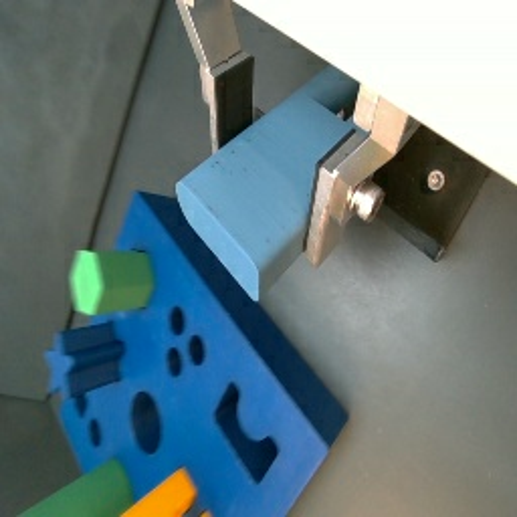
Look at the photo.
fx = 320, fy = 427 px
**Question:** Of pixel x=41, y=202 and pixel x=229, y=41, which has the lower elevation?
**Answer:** pixel x=41, y=202

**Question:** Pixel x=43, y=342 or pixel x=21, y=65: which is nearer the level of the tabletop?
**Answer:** pixel x=43, y=342

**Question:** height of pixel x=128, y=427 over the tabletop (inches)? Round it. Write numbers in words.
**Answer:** two inches

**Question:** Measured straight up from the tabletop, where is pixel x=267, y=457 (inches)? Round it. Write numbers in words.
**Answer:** one inch

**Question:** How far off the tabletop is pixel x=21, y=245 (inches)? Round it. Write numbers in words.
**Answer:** two inches

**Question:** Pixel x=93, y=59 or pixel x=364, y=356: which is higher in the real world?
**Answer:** pixel x=93, y=59

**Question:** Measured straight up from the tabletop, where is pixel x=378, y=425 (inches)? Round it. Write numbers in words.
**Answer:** zero inches

